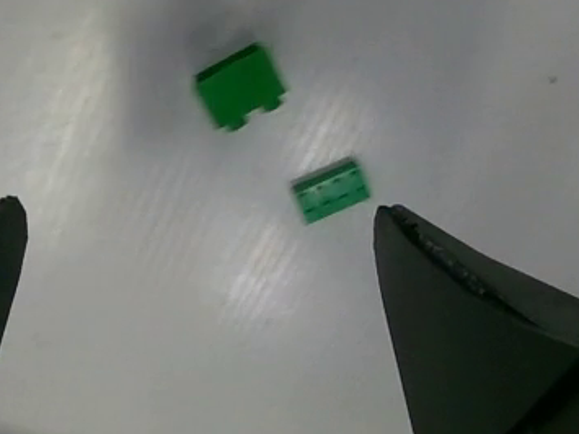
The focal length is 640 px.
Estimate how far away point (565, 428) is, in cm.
6.8
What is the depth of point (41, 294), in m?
0.293
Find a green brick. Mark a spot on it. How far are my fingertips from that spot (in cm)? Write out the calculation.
Where the fingertips would meet: pixel (197, 215), depth ~ 14.9 cm
Green brick: pixel (335, 188), depth ~ 27.8 cm
Ahead = object depth - fingertip depth = 27.8 - 14.9 = 12.9 cm
Right of the fingertips ~ 5.5 cm
Down from the fingertips ~ 0.4 cm
Distance = sqrt(ahead**2 + right**2 + down**2) = sqrt(12.9**2 + 5.5**2 + 0.4**2) = 14.0 cm
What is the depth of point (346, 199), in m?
0.279
